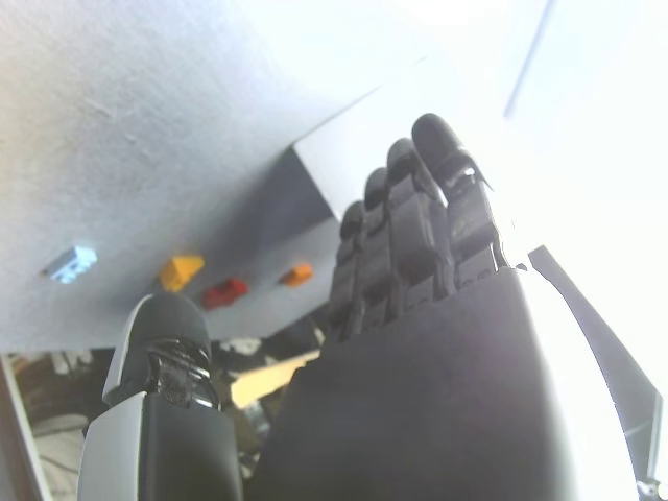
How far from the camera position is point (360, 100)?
27.8 cm

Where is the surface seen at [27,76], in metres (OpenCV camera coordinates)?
(-0.145, -0.084, 0.146)

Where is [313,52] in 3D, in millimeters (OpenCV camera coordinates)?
(-28, -135, 216)

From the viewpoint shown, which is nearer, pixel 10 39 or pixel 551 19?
pixel 10 39

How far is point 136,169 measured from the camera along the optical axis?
224 mm

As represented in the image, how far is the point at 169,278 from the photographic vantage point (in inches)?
13.71

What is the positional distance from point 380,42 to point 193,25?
0.13 meters

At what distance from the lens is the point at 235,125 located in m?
0.23

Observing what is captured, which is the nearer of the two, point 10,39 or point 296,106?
point 10,39

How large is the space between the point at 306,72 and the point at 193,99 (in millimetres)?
74

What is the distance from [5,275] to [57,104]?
16.0 cm

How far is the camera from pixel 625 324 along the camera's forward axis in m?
0.53

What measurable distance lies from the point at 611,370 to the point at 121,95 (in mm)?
697

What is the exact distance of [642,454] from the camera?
0.48 meters

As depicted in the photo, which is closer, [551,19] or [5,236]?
[5,236]

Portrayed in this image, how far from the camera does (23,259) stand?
23.9cm

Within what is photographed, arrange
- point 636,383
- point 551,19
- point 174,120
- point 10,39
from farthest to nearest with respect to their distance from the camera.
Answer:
1. point 636,383
2. point 551,19
3. point 174,120
4. point 10,39

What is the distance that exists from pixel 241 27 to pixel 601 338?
64.9 centimetres

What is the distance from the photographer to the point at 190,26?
16.5 centimetres

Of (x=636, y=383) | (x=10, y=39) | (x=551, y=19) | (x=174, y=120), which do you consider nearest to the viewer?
(x=10, y=39)

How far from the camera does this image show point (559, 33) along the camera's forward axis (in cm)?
32.4

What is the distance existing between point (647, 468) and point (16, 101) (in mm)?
740

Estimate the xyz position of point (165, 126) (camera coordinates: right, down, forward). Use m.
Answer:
(-0.116, -0.085, 0.207)
